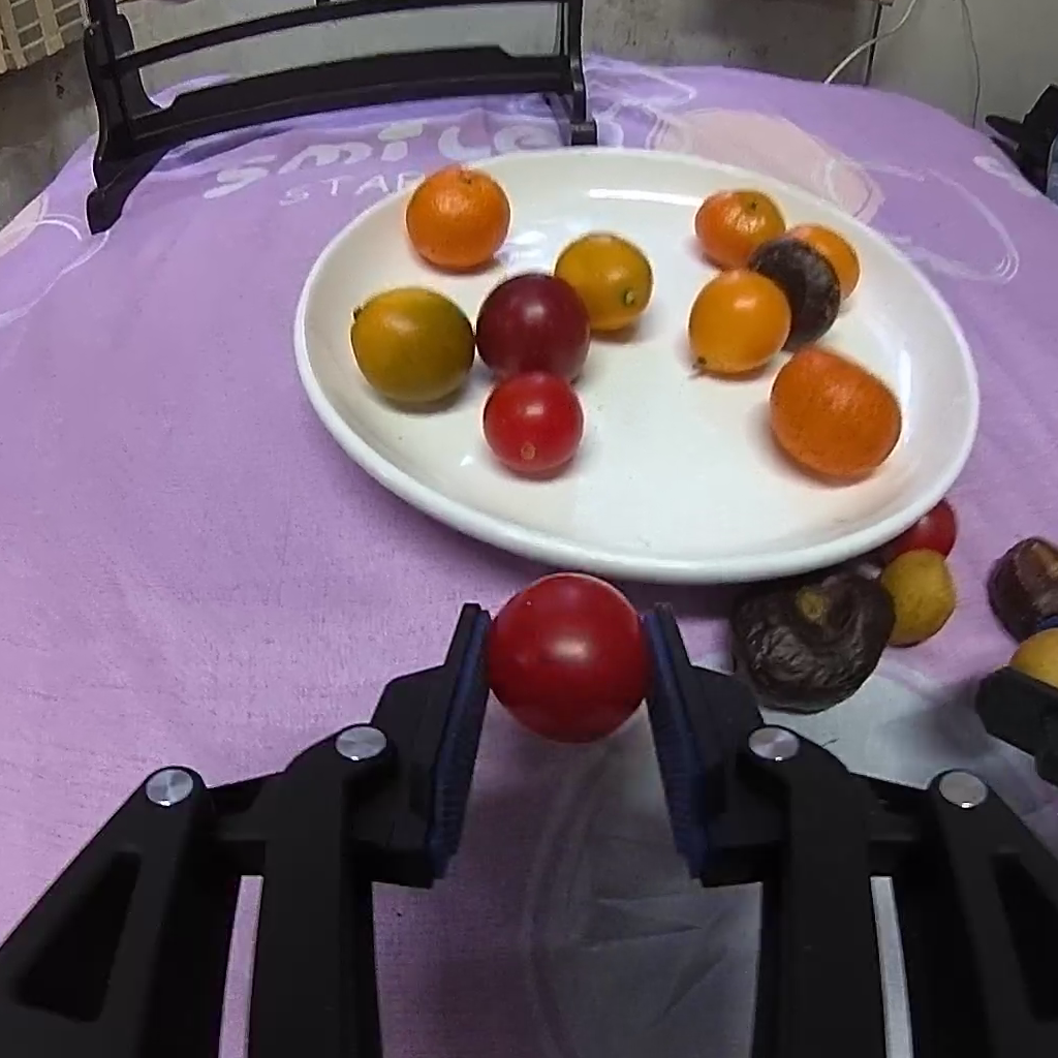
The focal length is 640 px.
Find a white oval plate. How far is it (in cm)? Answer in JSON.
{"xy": [679, 485], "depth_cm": 19.5}
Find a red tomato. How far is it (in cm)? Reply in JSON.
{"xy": [570, 666], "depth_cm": 10.3}
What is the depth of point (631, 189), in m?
0.303
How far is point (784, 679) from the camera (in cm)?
14.4
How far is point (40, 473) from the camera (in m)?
0.190
